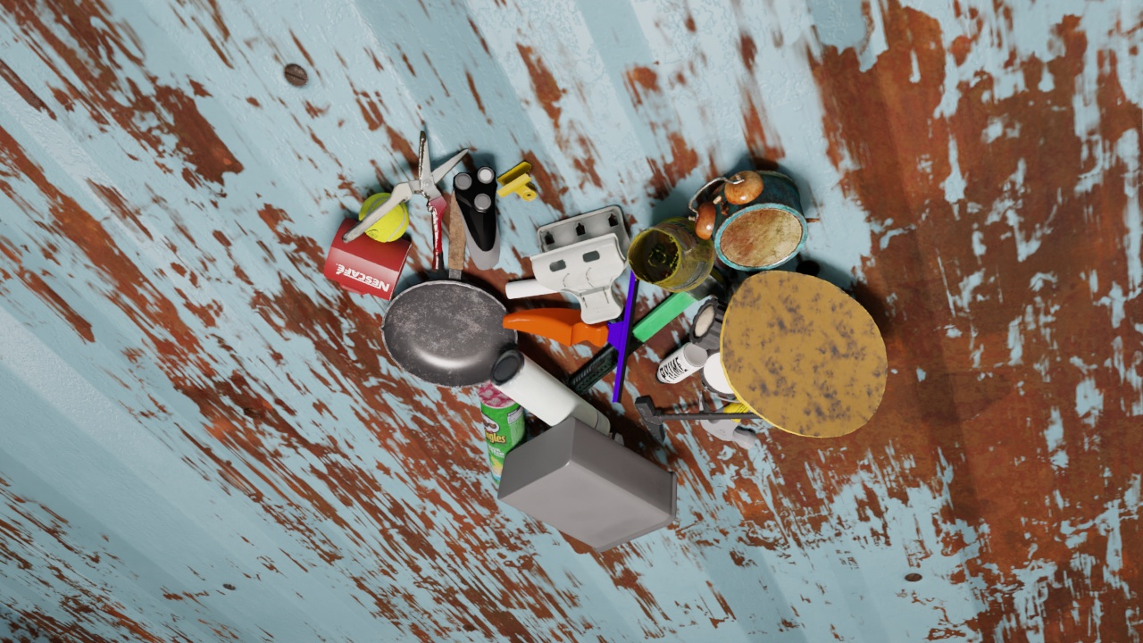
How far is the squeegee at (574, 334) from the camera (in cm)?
118.5
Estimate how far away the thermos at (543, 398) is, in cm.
127.9
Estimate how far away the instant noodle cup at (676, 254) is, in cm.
103.5
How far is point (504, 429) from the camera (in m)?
1.337
